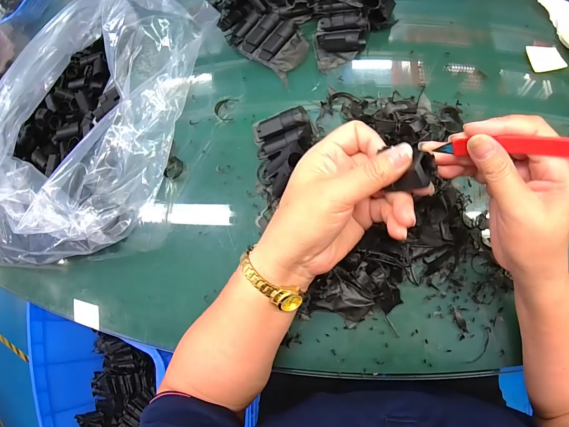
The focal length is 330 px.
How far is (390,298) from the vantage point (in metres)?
0.297

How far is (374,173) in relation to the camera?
0.677ft

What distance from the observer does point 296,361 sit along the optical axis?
32.0 cm

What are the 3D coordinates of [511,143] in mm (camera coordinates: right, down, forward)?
(138, -45, 162)

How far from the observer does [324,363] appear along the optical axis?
311 mm

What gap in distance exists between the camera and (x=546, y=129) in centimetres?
14.4

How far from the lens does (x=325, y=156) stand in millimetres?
231

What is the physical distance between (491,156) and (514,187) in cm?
2.4

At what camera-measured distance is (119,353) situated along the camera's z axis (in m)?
0.736

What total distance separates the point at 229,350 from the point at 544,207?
0.259 metres

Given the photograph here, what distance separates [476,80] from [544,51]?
13.61 inches

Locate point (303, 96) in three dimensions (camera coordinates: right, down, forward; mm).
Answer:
(19, -141, 375)

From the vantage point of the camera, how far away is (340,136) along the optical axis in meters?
0.238

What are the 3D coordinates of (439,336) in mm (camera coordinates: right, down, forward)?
(151, 126, 284)

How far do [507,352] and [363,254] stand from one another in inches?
7.55

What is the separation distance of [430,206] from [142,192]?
352 millimetres

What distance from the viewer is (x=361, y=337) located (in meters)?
0.306
